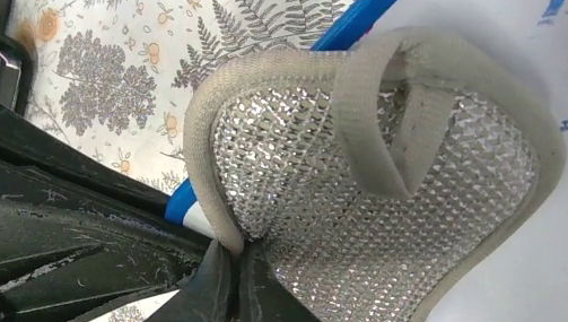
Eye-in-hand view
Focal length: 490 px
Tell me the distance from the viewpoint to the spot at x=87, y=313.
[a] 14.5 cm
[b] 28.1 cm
a
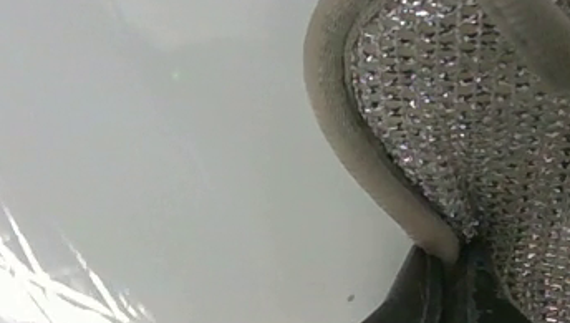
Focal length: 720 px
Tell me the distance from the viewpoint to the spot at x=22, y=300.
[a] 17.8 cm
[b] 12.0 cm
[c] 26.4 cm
c
